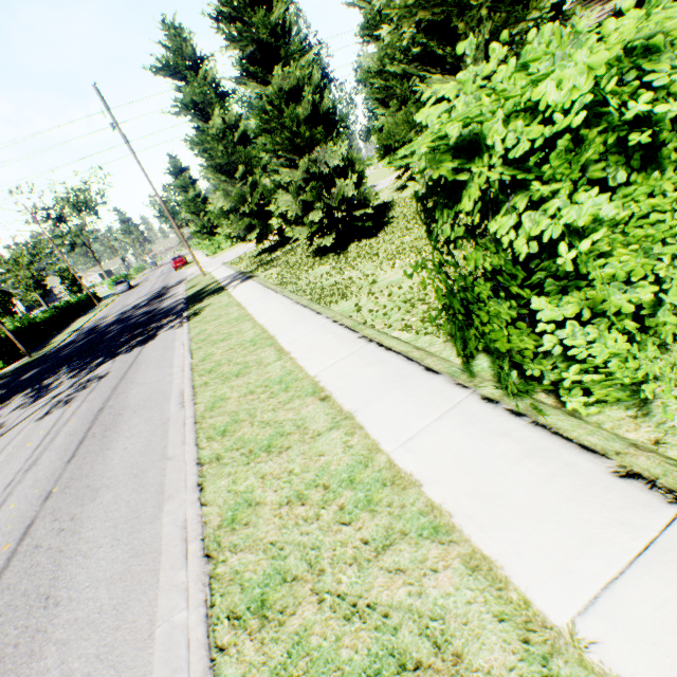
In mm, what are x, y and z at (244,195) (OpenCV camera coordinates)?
(-5389, -8250, 19484)

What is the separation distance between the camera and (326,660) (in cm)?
211

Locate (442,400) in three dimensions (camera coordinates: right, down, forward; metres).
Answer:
(1.15, 0.68, 3.74)

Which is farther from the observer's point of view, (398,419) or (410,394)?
(410,394)

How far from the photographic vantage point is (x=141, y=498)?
448 cm

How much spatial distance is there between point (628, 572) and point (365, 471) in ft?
6.38

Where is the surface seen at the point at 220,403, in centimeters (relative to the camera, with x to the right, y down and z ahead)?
(-200, 110, 575)

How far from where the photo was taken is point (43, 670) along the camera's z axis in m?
2.90

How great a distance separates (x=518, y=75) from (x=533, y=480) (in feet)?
8.81

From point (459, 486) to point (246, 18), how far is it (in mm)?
13495

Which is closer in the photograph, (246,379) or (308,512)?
(308,512)

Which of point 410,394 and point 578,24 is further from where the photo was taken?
point 410,394

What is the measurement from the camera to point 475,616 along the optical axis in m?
2.02

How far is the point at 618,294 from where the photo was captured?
93.0 inches

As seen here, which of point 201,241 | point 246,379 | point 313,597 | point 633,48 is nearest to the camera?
point 633,48

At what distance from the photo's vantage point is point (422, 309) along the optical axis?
5.96 metres

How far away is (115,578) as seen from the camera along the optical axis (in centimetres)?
348

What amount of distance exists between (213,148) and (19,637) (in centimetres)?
2025

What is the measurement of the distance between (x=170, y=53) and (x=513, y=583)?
23.9 metres

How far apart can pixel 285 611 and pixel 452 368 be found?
294 cm

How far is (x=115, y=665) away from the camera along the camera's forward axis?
8.86ft

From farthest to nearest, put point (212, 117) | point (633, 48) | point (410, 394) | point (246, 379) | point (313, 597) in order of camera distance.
point (212, 117)
point (246, 379)
point (410, 394)
point (313, 597)
point (633, 48)

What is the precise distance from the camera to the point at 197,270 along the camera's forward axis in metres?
31.4
